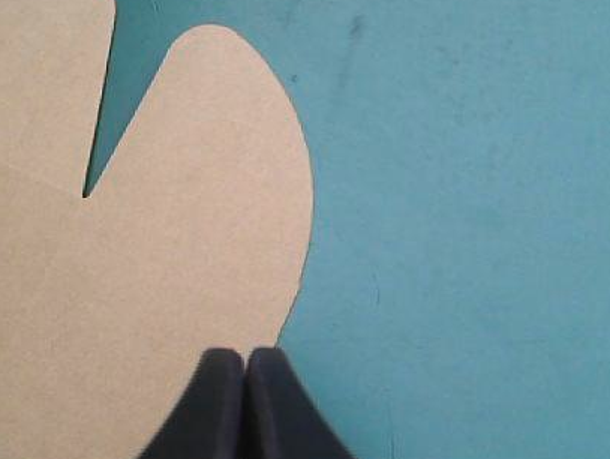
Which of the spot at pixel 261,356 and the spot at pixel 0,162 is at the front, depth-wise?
spot at pixel 261,356
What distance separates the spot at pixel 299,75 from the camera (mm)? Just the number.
329
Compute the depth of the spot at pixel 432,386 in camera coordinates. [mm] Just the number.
301
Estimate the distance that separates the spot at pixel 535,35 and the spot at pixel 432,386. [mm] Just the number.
159
